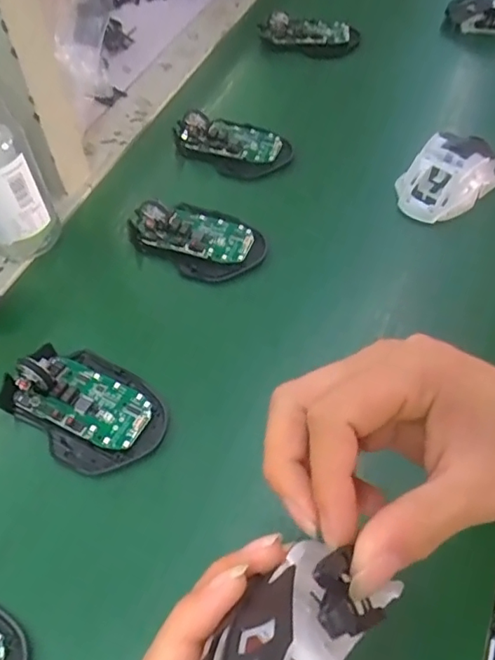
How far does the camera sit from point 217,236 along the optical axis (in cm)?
45.8

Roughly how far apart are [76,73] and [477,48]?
45.9 centimetres

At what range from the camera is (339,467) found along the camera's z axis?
0.595 feet

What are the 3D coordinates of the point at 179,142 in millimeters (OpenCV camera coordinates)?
(-65, -179, 533)

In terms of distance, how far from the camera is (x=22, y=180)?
1.317 ft

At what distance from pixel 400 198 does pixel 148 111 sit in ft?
0.90

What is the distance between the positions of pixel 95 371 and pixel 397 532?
0.26 m

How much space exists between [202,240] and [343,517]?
316 mm

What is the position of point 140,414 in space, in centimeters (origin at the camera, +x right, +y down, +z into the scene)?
(-7.1, 5.7, 36.0)

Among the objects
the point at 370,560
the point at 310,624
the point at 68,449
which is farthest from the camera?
the point at 68,449

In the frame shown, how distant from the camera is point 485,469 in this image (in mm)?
188

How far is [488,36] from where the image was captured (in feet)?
2.10

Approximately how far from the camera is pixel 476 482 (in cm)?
18.6

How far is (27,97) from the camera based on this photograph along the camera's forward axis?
41.9 centimetres

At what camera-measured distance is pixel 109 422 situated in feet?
1.17

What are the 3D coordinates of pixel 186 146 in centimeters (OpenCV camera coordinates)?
(-5.8, -17.4, 53.1)

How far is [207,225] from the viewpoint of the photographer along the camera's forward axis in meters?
0.47

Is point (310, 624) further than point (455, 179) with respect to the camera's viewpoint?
No

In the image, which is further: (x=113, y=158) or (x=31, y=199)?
(x=113, y=158)

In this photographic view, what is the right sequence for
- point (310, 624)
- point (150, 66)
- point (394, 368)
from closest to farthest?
point (310, 624) < point (394, 368) < point (150, 66)

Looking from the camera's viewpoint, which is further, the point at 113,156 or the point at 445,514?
the point at 113,156

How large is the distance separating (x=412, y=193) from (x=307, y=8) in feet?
1.03

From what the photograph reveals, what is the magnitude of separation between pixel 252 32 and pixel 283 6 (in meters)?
0.05
